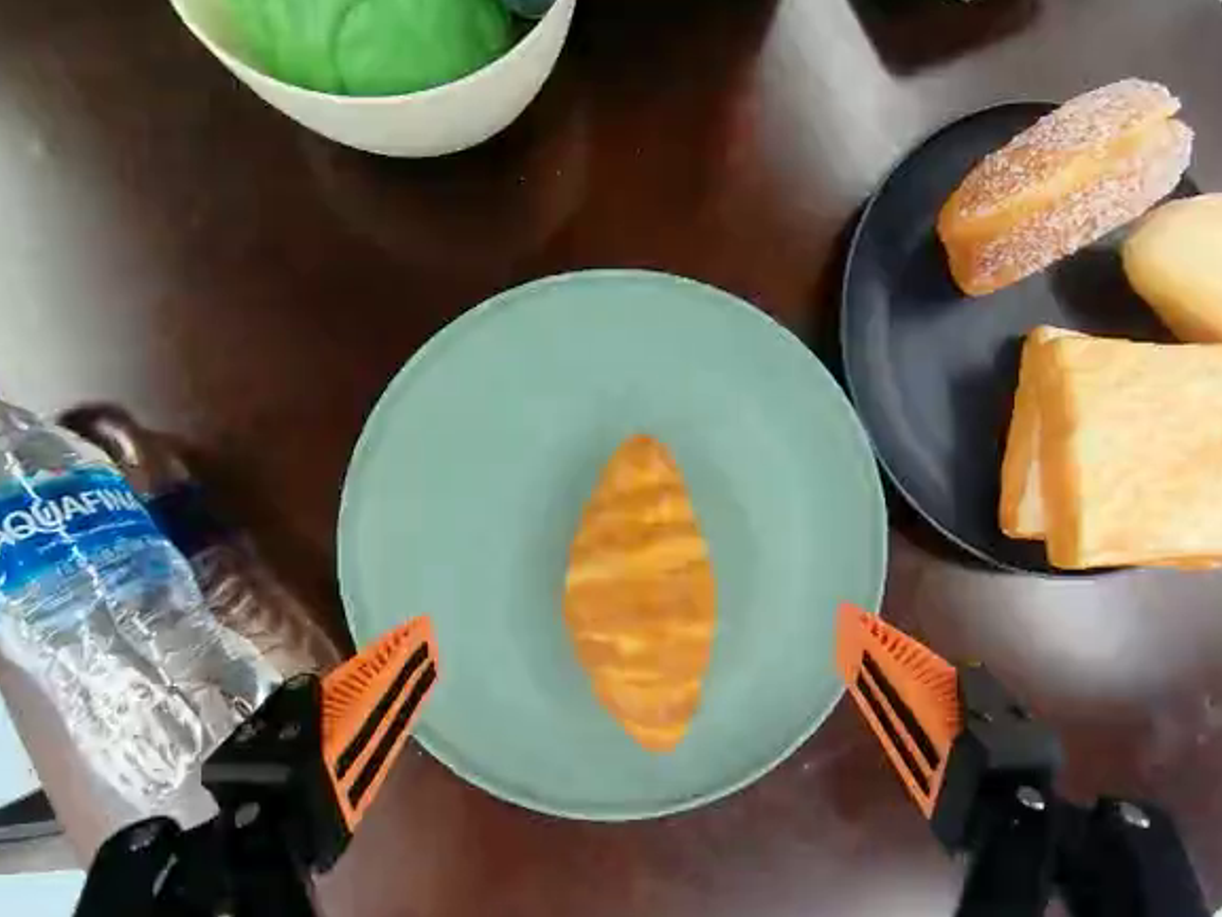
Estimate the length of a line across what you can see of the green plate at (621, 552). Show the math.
Actual size: about 25.6 cm
Endpoints: (468, 312), (762, 772)
Size in pixels = sqrt((762 - 468)^2 + (772 - 312)^2) = 546 px
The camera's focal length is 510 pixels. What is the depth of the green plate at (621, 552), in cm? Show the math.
Distance = focal length * actual size / size in pixels = 510 * 25.6 / 546 = 23.9 cm
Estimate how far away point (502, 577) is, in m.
0.242
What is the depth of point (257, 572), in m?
0.239
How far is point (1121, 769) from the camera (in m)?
0.278
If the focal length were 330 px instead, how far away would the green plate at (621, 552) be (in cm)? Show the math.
Distance = focal length * actual size / size in pixels = 330 * 25.6 / 546 = 15.5 cm
